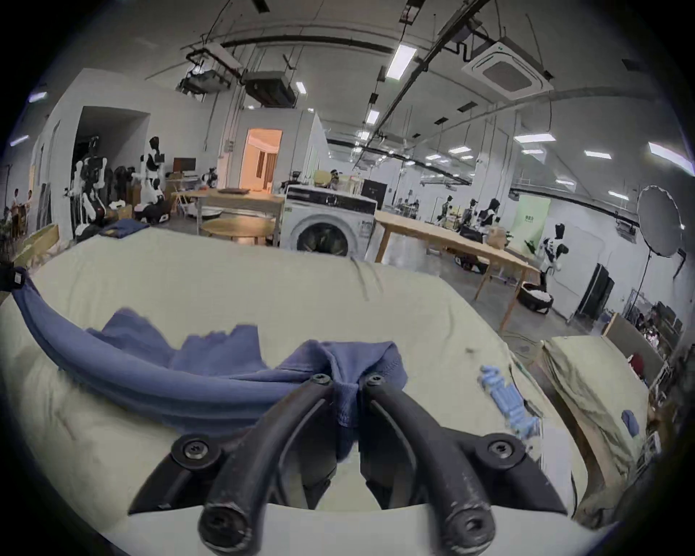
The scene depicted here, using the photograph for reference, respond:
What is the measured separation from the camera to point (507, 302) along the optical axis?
263.9 cm

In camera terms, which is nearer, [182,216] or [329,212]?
[329,212]

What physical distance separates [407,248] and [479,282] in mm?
1725

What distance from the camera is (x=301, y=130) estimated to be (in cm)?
498.6

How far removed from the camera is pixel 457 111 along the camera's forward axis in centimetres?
548.0

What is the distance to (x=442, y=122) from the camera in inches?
265.21

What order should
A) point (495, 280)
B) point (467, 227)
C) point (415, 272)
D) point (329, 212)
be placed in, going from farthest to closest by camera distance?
1. point (495, 280)
2. point (467, 227)
3. point (329, 212)
4. point (415, 272)

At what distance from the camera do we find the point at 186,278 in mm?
507

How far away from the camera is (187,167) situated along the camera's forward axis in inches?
144.36

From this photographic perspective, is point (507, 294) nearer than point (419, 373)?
No

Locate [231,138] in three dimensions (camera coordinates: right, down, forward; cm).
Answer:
(-346.9, -419.3, 461.6)

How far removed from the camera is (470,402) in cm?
32.9

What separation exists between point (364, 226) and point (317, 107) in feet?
27.930

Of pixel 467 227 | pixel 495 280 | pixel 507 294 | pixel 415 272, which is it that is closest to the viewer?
pixel 415 272

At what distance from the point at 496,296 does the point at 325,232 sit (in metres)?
2.963

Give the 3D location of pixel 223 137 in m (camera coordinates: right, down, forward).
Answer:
(-3.515, -3.992, 4.228)

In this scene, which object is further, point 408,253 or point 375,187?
point 375,187

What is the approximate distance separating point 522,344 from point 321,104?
9601mm

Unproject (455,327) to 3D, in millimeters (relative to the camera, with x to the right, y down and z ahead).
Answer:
(350, 158, 594)

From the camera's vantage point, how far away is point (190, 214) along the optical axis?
3.105m

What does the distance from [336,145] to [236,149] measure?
12.973ft

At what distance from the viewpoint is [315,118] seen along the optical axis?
4.982 m

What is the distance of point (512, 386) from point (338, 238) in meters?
1.254
